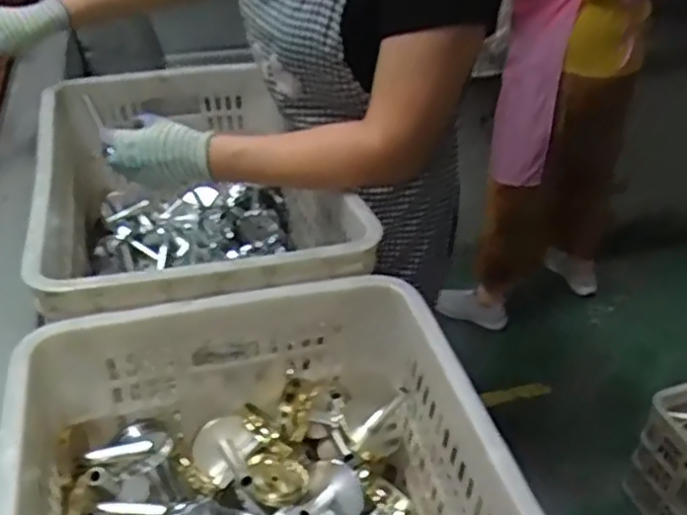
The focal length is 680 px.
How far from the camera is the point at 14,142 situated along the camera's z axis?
105.3 centimetres

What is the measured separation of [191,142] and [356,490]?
0.40 metres

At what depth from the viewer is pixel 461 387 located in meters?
0.53

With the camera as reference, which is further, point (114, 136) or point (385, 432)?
point (114, 136)

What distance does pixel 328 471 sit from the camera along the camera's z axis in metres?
0.66

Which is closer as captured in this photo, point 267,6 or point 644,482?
point 267,6

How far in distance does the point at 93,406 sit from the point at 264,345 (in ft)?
0.58

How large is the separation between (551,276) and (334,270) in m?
1.10

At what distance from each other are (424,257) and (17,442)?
57.8cm

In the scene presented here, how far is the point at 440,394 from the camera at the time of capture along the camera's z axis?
55.5cm

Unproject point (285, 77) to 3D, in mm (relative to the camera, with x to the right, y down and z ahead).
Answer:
(-67, -210, 793)

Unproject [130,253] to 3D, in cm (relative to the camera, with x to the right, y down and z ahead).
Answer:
(-32.7, -0.7, 104.4)

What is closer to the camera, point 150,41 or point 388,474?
point 388,474

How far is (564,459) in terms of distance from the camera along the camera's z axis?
1541mm

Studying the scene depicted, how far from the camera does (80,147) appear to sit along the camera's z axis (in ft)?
3.29

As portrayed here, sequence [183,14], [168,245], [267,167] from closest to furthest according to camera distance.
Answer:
[267,167]
[168,245]
[183,14]

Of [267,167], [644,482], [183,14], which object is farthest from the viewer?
[183,14]

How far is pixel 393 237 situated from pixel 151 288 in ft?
1.20

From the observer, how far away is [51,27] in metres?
0.94

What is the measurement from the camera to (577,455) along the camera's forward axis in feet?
5.03

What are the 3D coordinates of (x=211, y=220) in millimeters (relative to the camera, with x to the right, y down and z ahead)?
(-203, -57, 1046)

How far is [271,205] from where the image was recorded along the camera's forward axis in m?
1.06

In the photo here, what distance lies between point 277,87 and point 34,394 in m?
0.46
